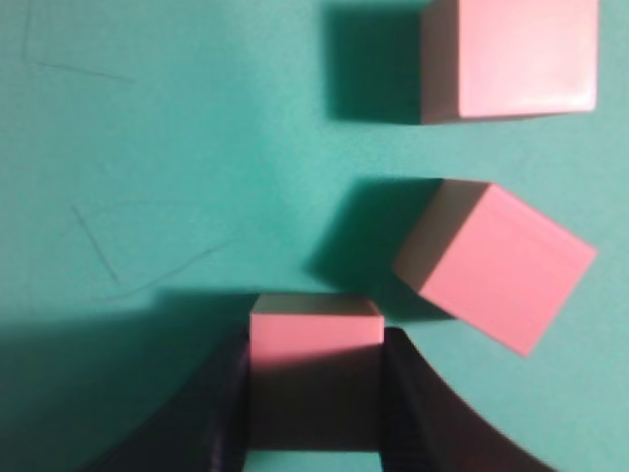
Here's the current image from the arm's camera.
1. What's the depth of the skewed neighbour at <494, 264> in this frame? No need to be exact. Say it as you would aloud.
eleven centimetres
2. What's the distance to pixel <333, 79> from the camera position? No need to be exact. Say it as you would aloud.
thirteen centimetres
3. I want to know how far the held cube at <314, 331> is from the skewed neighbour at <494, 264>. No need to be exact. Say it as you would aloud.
four centimetres
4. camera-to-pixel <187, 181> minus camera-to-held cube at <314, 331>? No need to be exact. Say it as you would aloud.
two centimetres
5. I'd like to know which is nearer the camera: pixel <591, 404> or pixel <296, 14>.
pixel <296, 14>
